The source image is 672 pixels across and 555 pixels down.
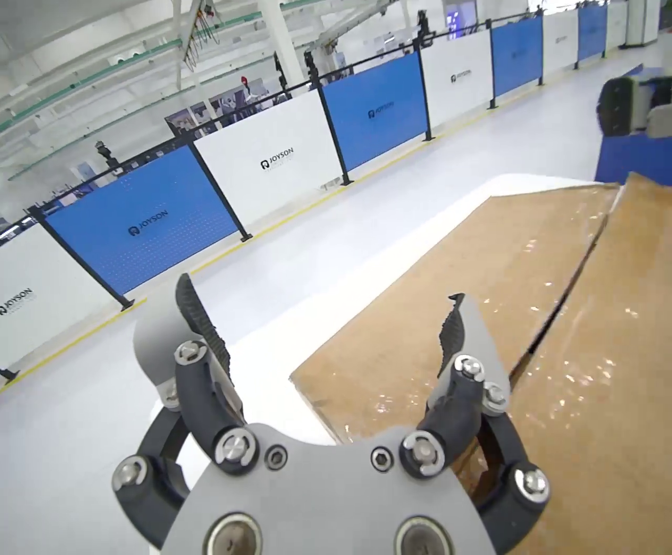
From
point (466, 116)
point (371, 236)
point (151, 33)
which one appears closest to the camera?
point (371, 236)

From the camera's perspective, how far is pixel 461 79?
10.814 ft

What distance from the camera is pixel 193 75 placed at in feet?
19.341

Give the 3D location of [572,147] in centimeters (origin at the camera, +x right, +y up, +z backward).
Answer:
(221.4, 122.4, -207.6)

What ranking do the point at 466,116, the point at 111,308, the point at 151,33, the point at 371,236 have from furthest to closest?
1. the point at 151,33
2. the point at 466,116
3. the point at 111,308
4. the point at 371,236

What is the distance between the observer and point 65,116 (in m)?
5.297

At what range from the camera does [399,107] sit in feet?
10.280

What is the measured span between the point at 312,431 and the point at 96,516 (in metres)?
1.511

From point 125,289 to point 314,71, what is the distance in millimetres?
4773

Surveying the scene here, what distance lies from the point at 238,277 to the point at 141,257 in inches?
44.60

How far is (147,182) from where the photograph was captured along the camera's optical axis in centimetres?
225.6

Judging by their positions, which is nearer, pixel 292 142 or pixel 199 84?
pixel 292 142

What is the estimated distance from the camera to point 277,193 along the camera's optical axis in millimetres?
2868

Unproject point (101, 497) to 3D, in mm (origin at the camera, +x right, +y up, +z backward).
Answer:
(-1068, -1014, -1061)

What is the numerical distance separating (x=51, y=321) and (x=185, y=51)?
263.21 inches

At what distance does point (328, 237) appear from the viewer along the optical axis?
2.219m

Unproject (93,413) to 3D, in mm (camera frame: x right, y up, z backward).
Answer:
(-1484, -827, -1492)

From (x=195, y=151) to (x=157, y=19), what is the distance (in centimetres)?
616.9

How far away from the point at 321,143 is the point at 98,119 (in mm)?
6332

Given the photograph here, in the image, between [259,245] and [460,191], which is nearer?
[460,191]

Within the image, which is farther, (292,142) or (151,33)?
(151,33)

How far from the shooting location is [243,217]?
2.786 m

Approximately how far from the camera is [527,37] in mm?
3297
